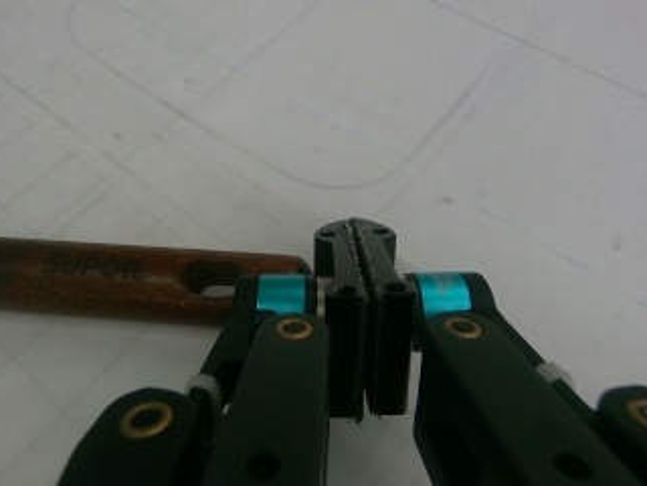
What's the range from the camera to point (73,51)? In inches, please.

That's 5.9 inches.

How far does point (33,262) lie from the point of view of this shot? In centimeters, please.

It's roughly 10.1 centimeters from the lens.

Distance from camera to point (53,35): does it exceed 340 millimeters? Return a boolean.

false

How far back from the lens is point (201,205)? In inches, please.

Depth: 4.8 inches.

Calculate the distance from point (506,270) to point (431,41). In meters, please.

roughly 0.089 meters

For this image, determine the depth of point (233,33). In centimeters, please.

Looks like 15.6 centimeters.

